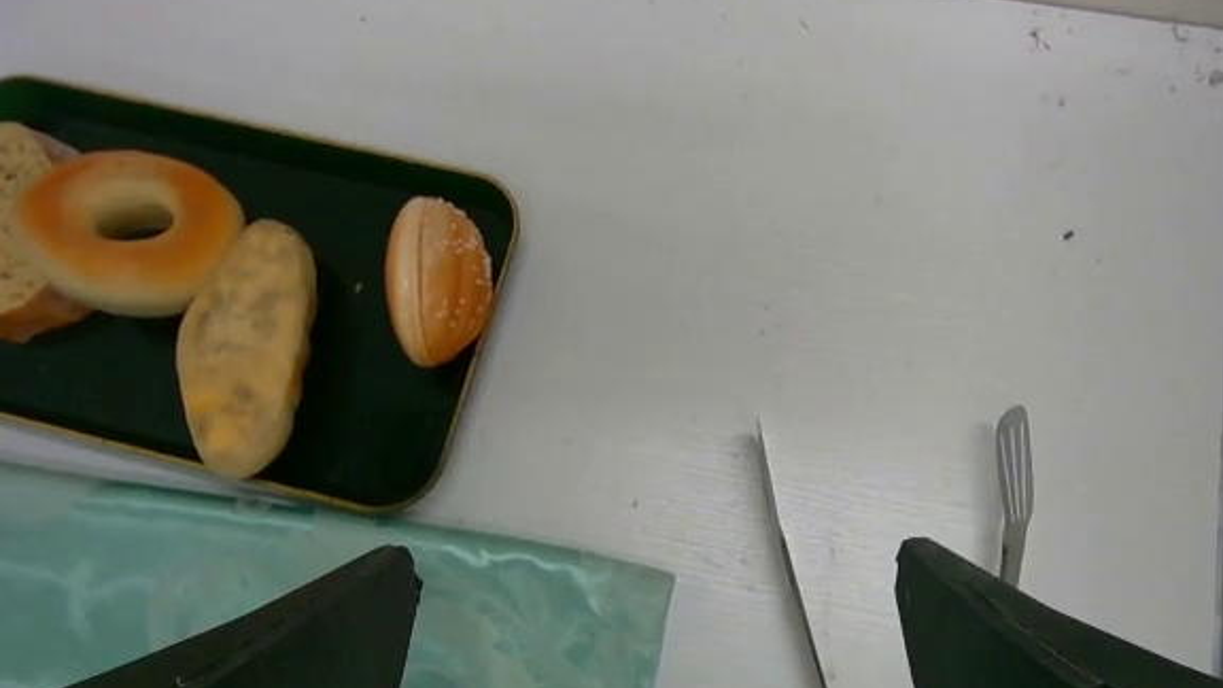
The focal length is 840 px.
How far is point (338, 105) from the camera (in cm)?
46.6
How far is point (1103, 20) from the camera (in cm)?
47.2
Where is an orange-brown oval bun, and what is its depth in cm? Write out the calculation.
Pixel: (124, 232)
Endpoints: (51, 170), (202, 283)
Size in the image = √((202 - 51)² + (283 - 170)²) = 189 px
Actual size ≈ 8.5 cm
Distance = focal length · actual size / size in the image = 840 · 8.5 / 189 = 37.8 cm
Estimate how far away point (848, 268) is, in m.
0.439
